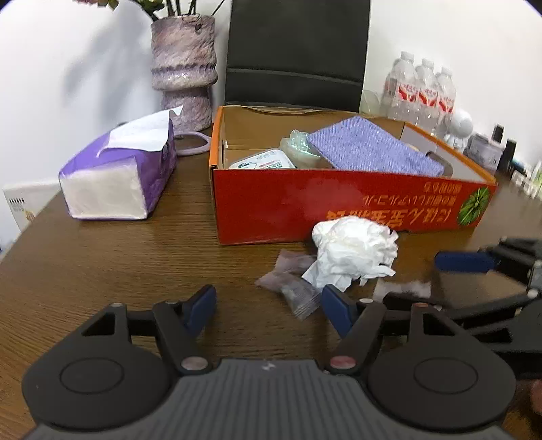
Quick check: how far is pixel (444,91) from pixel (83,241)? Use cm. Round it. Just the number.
76
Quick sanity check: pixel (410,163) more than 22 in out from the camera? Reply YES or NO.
NO.
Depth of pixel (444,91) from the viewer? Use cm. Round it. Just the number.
45
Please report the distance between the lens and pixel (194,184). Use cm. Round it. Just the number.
30
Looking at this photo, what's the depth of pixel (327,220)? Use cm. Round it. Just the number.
20
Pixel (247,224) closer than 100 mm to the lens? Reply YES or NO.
NO.
